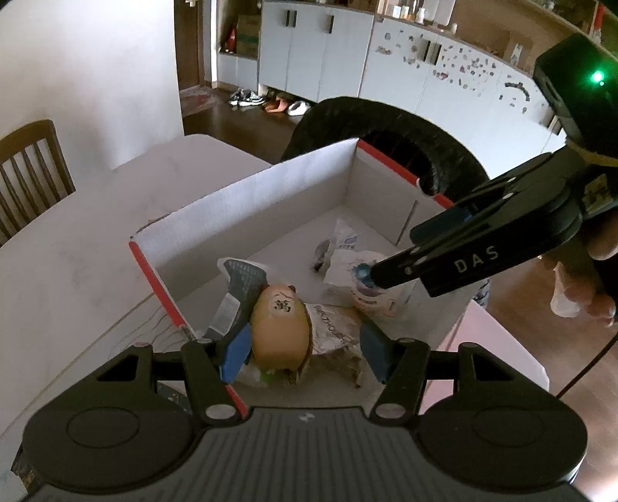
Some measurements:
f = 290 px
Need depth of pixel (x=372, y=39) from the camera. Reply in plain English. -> That's 1406 millimeters.
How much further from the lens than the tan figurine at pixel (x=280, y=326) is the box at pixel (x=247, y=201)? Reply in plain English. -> Something like 63 millimeters.
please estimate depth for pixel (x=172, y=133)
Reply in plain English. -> 1125 millimeters.
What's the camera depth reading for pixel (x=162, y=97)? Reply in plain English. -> The depth is 959 millimeters.
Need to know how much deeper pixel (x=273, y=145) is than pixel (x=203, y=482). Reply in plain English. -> Approximately 1865 millimeters.
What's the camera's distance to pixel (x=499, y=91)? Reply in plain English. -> Pixel (x=499, y=91) sits about 1135 millimeters away.
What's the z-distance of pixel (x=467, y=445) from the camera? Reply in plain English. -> It's about 43 millimeters away.
